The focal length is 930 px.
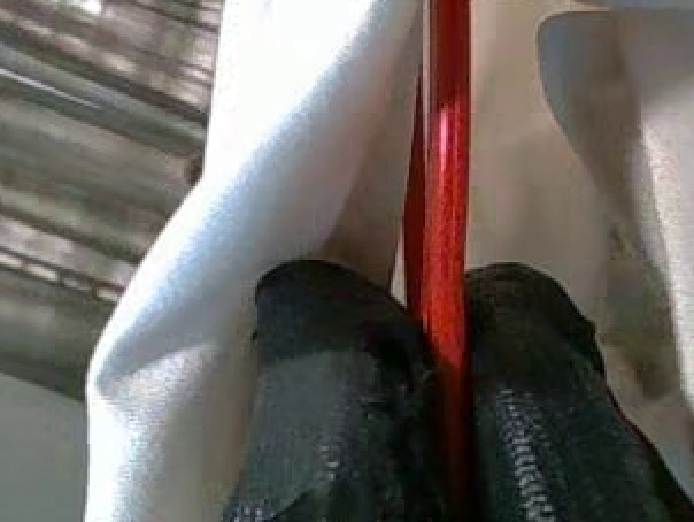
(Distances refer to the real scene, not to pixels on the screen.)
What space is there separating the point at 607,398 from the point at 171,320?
4.4cm

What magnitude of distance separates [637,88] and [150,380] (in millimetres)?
64

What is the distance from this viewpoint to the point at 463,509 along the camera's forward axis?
0.068 m

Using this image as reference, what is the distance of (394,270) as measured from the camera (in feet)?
0.339

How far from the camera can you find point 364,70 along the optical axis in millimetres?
88

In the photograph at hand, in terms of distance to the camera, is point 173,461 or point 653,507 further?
point 173,461

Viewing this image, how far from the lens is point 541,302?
0.278ft

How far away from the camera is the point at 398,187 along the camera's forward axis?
0.325 ft

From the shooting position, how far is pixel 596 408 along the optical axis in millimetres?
70

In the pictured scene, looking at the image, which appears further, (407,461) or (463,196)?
(463,196)

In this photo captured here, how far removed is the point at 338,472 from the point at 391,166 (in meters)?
0.043

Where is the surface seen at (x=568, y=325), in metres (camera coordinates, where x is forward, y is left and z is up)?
(0.082, -0.019, -0.006)

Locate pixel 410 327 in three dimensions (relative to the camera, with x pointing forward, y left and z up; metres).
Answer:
(0.079, -0.005, -0.006)

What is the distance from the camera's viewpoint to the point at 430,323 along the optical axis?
0.081 m

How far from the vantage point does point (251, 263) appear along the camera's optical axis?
0.306 feet

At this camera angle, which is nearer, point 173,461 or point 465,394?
point 465,394

